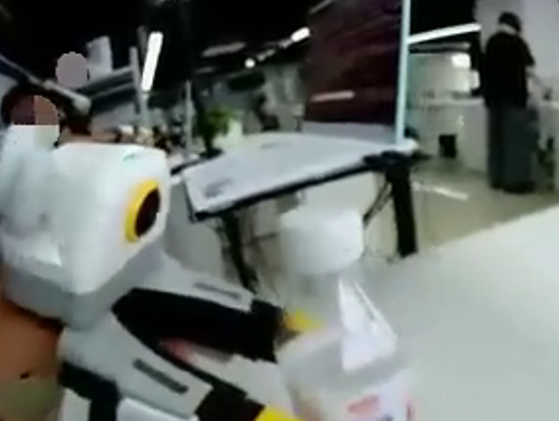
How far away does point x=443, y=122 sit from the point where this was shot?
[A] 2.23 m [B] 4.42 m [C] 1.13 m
B
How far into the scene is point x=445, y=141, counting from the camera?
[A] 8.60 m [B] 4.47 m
B
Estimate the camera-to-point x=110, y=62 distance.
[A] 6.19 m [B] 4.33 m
B
